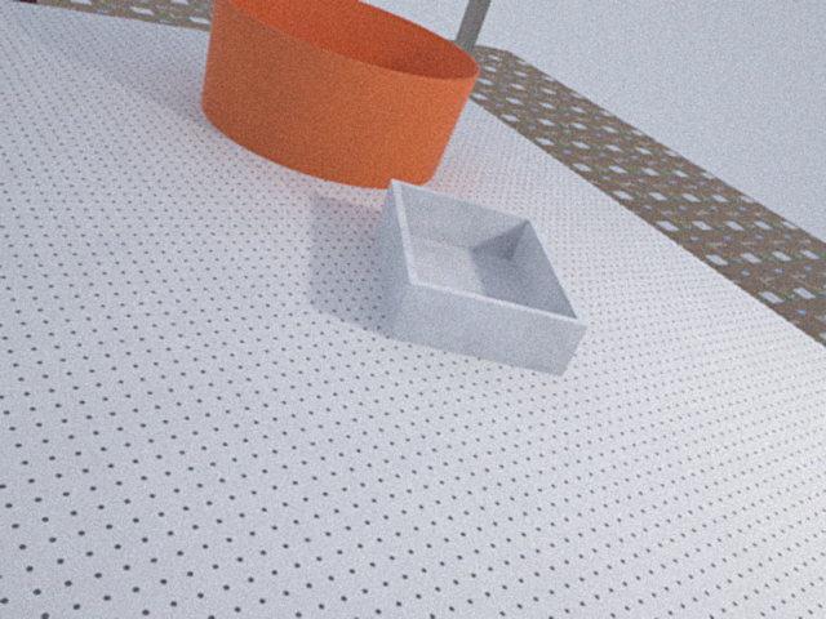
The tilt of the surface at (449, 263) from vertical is 90°.
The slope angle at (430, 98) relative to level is 86°.
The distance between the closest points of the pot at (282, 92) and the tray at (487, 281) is 70 millimetres.
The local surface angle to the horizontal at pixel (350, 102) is 87°.
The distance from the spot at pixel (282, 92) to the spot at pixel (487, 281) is 237 millimetres.
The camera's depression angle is 29°.
